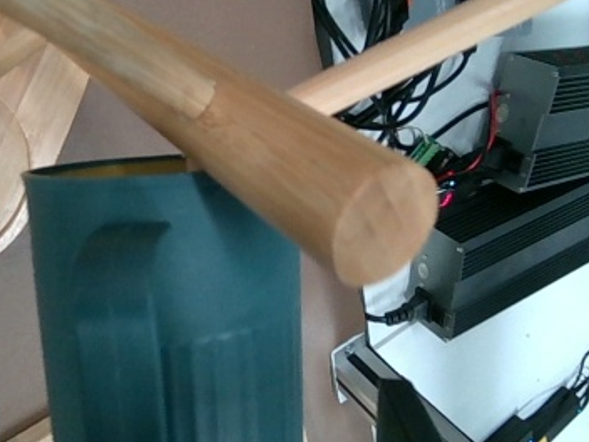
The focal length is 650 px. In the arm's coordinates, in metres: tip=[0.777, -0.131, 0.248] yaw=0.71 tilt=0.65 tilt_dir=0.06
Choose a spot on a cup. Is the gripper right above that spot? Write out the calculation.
Cup: pixel (171, 347)
Going straight down, the gripper lands at: (185, 416)
Offset right in the image ≈ -0.003 m
Offset up in the image ≈ 0.024 m
Image right, in the arm's axes = (cos(yaw), sin(yaw)) = (cos(0.71), sin(0.71)) = (0.758, 0.652)
Image up, in the arm's axes = (-sin(yaw), cos(yaw)) = (-0.652, 0.758)
Move = offset right × image right + offset up × image up = -0.003 × (0.758, 0.652) + 0.024 × (-0.652, 0.758) = (-0.018, 0.016) m
Goal = tip + move = (0.777, -0.131) + (-0.018, 0.016) = (0.759, -0.115) m
Length of the move = √((-0.018)² + 0.016²) = 0.024 m
Lined up (within 0.02 m)? 0.024 ≥ 0.02, so no
